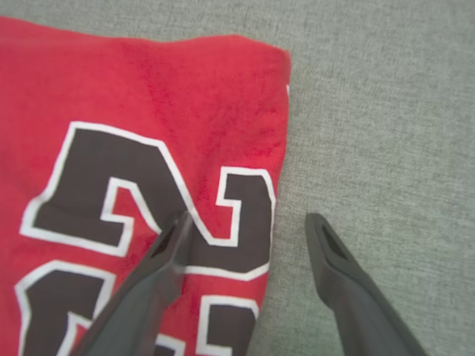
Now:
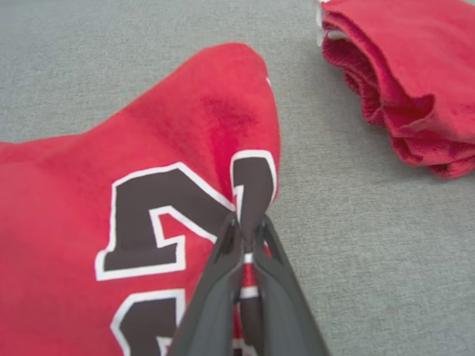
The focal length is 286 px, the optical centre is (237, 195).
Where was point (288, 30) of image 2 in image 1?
out of view
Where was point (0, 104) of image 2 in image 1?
out of view
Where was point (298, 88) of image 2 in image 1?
out of view
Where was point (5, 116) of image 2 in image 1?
out of view
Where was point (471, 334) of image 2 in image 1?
out of view
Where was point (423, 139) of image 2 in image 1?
out of view
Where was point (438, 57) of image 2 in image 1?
out of view
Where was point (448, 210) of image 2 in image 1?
out of view
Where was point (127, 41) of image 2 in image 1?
out of view
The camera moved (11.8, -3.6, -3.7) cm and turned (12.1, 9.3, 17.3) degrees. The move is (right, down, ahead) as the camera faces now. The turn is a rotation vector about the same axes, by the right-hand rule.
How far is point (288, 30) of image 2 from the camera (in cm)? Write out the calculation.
Match in image 1: out of view, so can't triangulate
Estimated depth: about 24.9 cm
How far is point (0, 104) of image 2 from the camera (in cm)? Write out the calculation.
Match in image 1: out of view, so can't triangulate
Estimated depth: about 20.8 cm
